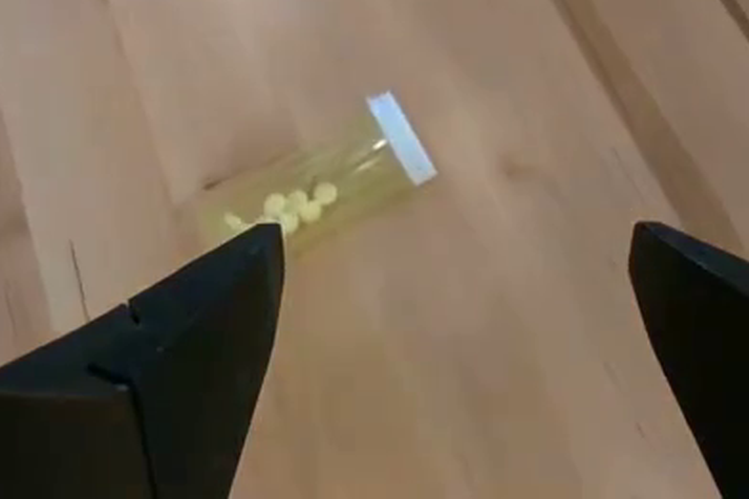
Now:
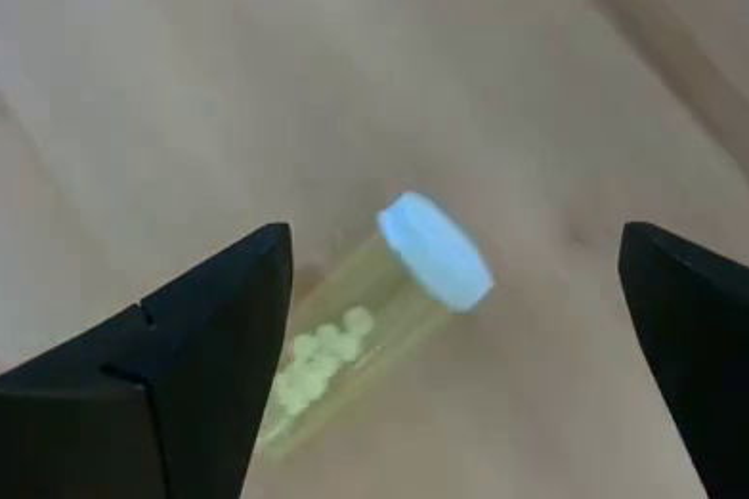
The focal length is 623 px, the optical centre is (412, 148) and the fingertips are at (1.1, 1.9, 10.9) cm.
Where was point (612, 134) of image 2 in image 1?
[550, 102]
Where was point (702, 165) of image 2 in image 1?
[610, 137]
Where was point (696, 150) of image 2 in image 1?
[608, 126]
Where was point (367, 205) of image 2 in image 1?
[355, 103]
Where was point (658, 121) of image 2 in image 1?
[585, 100]
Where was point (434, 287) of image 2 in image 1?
[398, 154]
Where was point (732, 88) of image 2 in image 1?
[642, 89]
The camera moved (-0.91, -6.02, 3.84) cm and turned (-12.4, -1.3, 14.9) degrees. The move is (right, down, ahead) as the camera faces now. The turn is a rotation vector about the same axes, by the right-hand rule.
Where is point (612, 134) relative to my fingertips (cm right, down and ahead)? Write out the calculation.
Same point in image 1: (550, 102)
Lens distortion: small
Corrected for the turn = (550, 102) rotated by (12.4, 1.3, -14.9) degrees = (536, -76)
Parallax in y = -76 - 134 = -210 px
Pixels from centre = -76 - 148 = -224 px
Depth = (focal length · move down - pixels from centre · move ahead) / parallax = (623 · (-6.02) - (-224) · 3.84) / (-210) = (-3750.46 - (-860.16)) / (-210) = -2890.3 / (-210) = 13.8 cm
Right of the camera = (x - centre x) · depth / focal length = (612 - 412) · 13.8 / 623 = 4.4 cm
Down from the camera = (y - centre y) · depth / focal length = (134 - 148) · 13.8 / 623 = -0.3 cm
From the fingertips = (right, down, depth) - fingertips = (4.4, -0.3, 13.8) - (1.1, 1.9, 10.9) = (3.3, -2.2, 2.9) cm
Would the fingertips close on that exact spot? no
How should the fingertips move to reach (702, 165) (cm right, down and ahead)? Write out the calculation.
Same point in image 1: (610, 137)
Lens distortion: small
Corrected for the turn = (610, 137) rotated by (12.4, 1.3, -14.9) degrees = (605, -55)
Parallax in y = -55 - 165 = -220 px
Pixels from centre = -55 - 148 = -203 px
Depth = (focal length · move down - pixels from centre · move ahead) / parallax = (623 · (-6.02) - (-203) · 3.84) / (-220) = (-3750.46 - (-779.52)) / (-220) = -2970.94 / (-220) = 13.5 cm
Right of the camera = (x - centre x) · depth / focal length = (702 - 412) · 13.5 / 623 = 6.3 cm
Down from the camera = (y - centre y) · depth / focal length = (165 - 148) · 13.5 / 623 = 0.4 cm
From the fingertips = (right, down, depth) - fingertips = (6.3, 0.4, 13.5) - (1.1, 1.9, 10.9) = (5.2, -1.5, 2.6) cm
Would the fingertips close on that exact spot? no
